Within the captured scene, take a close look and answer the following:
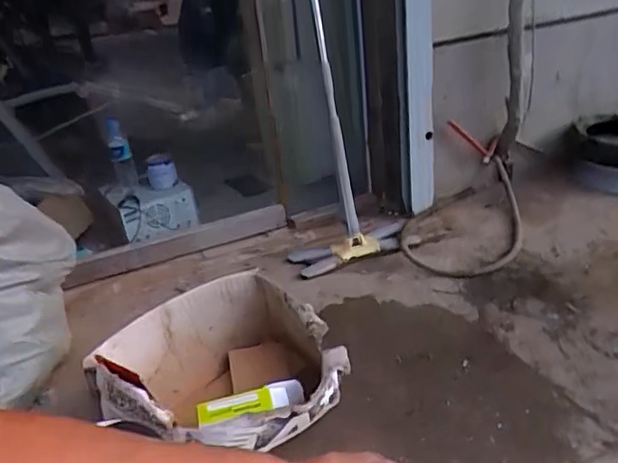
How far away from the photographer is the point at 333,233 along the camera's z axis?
5.035 feet

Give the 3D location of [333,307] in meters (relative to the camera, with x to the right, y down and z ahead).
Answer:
(0.056, 0.174, 1.276)

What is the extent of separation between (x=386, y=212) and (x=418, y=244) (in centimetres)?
16.7

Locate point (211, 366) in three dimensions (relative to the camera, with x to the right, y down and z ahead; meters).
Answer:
(-0.191, 0.264, 1.094)

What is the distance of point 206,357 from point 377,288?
43.1 cm

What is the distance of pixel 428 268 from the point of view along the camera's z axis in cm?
135.7

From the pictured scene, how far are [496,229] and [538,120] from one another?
37.3cm

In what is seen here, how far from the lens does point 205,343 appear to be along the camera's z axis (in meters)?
1.086

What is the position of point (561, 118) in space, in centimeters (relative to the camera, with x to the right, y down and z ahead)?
(75.5, -34.0, 167.6)

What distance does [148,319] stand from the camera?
3.331ft

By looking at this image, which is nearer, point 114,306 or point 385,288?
point 385,288

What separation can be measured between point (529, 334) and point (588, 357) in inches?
4.39

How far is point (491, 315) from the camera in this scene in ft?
3.812

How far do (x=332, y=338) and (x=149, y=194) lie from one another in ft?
2.499

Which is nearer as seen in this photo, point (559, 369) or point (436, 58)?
point (559, 369)

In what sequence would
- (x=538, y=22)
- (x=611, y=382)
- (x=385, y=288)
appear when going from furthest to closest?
(x=538, y=22)
(x=385, y=288)
(x=611, y=382)

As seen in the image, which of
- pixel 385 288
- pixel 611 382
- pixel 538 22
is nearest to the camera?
pixel 611 382

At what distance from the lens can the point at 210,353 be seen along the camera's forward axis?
1094 millimetres

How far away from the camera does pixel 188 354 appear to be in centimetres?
107.3

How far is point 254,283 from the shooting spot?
1046 mm

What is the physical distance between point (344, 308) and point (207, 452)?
0.937 metres

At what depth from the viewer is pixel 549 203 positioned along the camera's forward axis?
60.18 inches

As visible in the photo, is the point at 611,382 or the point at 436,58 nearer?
the point at 611,382
